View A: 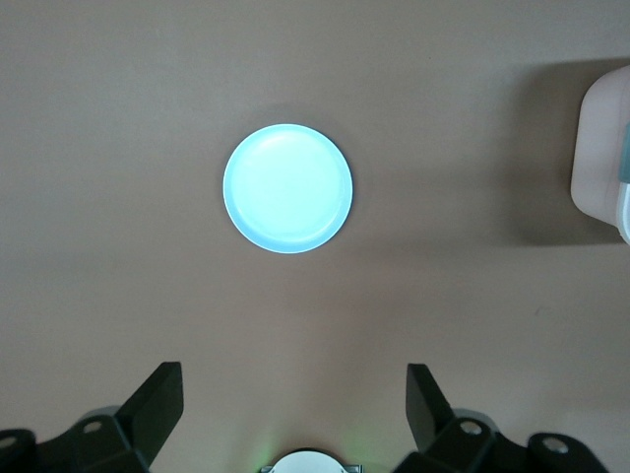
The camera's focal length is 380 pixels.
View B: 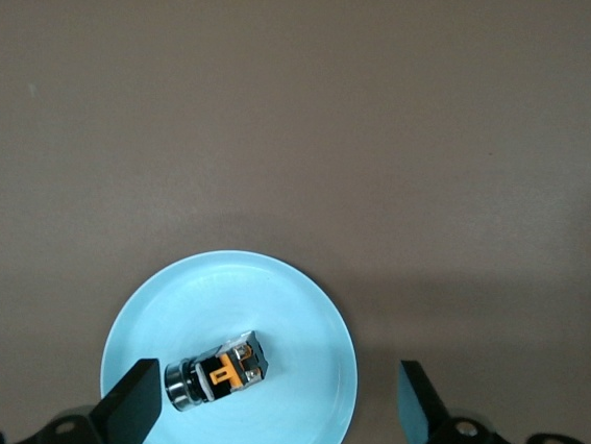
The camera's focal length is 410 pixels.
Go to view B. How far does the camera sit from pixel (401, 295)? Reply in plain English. That's 31.0 cm.
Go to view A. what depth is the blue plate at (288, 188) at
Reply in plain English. Estimated at 56.0 cm.
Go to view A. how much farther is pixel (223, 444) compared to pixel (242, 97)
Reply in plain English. Just about 15.8 cm.
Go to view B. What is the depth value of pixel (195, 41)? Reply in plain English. 32.7 cm.
